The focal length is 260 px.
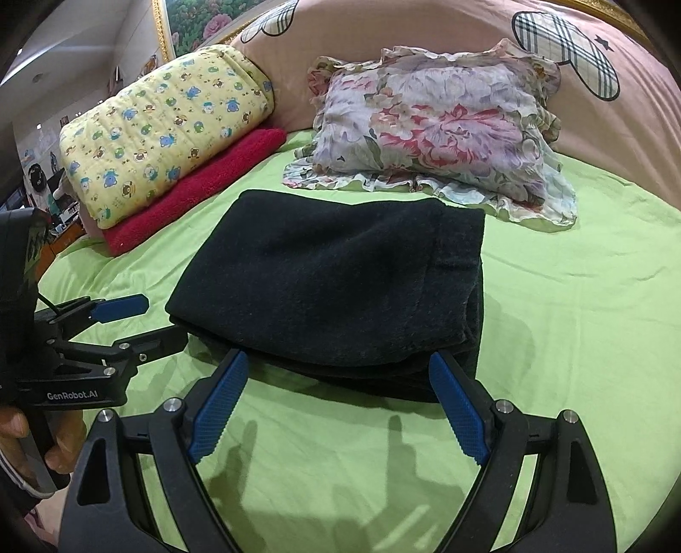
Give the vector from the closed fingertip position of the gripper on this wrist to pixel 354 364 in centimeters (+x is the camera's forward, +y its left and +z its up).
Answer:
(1.3, -0.8, -1.1)

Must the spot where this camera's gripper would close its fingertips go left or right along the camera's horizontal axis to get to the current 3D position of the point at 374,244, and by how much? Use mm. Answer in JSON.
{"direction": "right", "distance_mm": 21}

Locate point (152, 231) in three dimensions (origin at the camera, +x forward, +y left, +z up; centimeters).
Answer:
(39.9, 35.4, 9.3)

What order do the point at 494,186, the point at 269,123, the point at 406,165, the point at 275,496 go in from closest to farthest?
the point at 275,496 < the point at 494,186 < the point at 406,165 < the point at 269,123

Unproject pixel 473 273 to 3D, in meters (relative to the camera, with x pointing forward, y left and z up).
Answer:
(0.132, -0.076, 0.004)

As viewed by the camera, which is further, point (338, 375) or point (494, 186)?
point (494, 186)

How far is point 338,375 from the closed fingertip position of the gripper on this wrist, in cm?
3.0

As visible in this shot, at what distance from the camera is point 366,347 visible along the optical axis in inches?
5.57

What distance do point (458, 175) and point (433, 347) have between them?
273mm

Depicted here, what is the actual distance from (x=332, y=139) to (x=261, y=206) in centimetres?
24.3

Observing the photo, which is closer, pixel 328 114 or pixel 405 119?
pixel 405 119

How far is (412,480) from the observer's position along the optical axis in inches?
4.82

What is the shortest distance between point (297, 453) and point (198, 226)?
37.7cm

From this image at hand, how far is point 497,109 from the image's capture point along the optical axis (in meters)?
0.241

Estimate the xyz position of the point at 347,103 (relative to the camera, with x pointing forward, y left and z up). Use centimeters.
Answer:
(36.1, -1.6, 29.4)

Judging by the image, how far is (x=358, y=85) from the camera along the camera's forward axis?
1.147ft

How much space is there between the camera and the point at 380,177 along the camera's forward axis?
36.4cm

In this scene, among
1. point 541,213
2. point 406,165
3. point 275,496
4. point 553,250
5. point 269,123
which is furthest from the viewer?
point 269,123

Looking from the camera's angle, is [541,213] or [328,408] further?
[541,213]

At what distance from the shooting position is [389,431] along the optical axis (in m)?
0.149

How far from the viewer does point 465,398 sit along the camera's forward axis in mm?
79

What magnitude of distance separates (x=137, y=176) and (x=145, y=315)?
0.291 m

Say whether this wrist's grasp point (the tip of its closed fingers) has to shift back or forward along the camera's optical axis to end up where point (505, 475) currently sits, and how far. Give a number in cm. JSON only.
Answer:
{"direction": "back", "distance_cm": 8.6}

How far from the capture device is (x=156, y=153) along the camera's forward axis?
0.374 m

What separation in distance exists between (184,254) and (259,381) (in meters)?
0.249

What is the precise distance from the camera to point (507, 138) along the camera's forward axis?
0.246m

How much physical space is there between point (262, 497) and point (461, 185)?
39.1 cm
